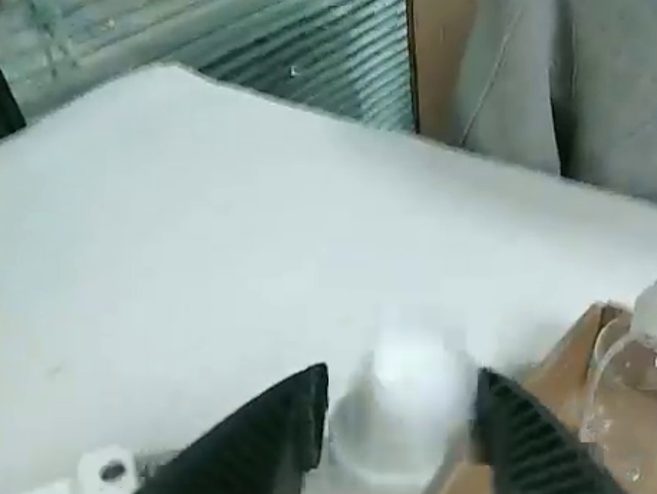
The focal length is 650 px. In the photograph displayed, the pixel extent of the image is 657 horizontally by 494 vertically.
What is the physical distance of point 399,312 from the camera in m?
0.411

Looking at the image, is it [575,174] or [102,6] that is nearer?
[575,174]

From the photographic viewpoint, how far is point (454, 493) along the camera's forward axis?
27.2 centimetres

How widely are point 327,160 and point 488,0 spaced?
18.1 cm

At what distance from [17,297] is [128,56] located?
0.353 metres

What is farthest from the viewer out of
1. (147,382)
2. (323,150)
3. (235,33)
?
(235,33)

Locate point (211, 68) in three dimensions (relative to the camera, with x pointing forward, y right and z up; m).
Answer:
(0.808, -0.139, 0.214)

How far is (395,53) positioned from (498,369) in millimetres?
758

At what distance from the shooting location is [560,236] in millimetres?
441

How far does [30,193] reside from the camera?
56.9cm

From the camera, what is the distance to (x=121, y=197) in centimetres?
54.6

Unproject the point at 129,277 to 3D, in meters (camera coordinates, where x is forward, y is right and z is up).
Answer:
(0.473, -0.139, -0.022)

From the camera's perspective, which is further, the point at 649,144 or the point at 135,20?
the point at 135,20

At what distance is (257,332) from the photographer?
41.6 cm

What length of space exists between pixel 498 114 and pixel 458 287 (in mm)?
150

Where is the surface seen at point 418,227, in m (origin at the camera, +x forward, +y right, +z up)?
(0.469, 0.065, 0.014)

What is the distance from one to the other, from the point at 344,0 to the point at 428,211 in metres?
0.533

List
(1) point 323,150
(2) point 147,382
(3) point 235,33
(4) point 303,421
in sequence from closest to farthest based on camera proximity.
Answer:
1. (4) point 303,421
2. (2) point 147,382
3. (1) point 323,150
4. (3) point 235,33

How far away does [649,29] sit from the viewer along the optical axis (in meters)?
0.388

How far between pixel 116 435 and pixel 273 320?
0.368 feet

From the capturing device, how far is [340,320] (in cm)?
41.2

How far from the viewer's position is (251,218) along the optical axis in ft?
1.653

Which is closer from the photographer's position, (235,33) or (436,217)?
(436,217)
